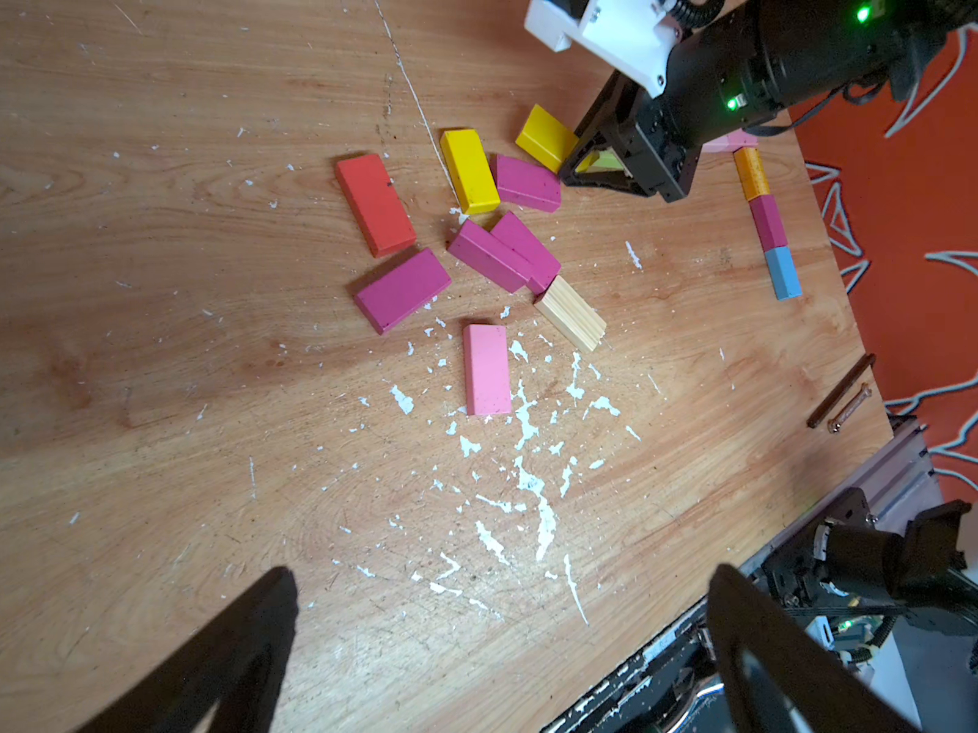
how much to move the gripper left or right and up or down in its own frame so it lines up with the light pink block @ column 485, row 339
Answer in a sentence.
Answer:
The gripper should go 0.4 inches to the left and 1.4 inches down.
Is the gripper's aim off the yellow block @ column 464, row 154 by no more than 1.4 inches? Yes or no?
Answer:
No
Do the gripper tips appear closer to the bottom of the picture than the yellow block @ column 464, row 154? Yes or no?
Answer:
Yes.
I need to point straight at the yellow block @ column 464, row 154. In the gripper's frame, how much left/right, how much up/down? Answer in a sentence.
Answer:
To line the gripper up with the yellow block @ column 464, row 154 in its own frame, it should move 1.1 inches to the left and 2.9 inches up.
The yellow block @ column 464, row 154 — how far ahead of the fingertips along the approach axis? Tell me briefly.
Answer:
About 11.0 inches.
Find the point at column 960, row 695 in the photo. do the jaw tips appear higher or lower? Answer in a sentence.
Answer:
In the photo, the jaw tips appear higher than the point at column 960, row 695.
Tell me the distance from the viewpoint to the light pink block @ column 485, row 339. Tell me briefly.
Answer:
Around 11.5 inches.
